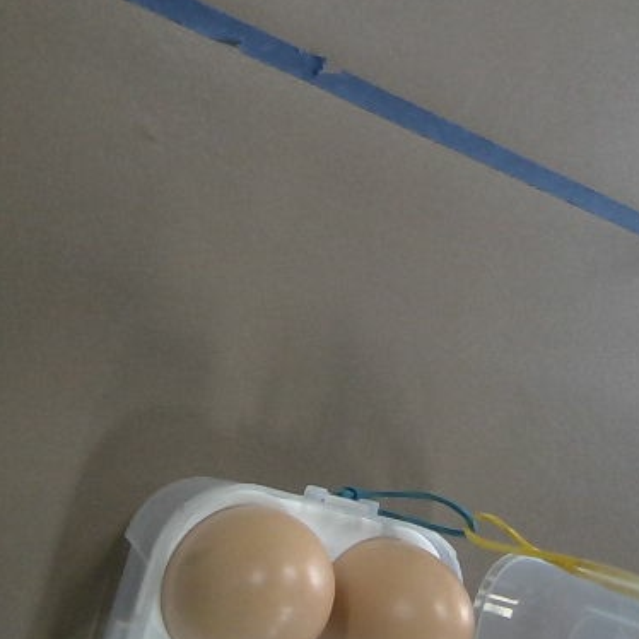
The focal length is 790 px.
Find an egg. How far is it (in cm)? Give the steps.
Pixel: (248, 580)
Edges: (173, 552), (323, 627)
Span in the image = sqrt((323 - 173)^2 + (627 - 552)^2) = 168 px
Real span ≈ 4.4 cm
Depth = focal length * real span / span in the image = 790 * 4.4 / 168 = 20.7 cm
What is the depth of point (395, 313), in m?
0.289
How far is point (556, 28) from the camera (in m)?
0.339
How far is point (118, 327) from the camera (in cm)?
23.4
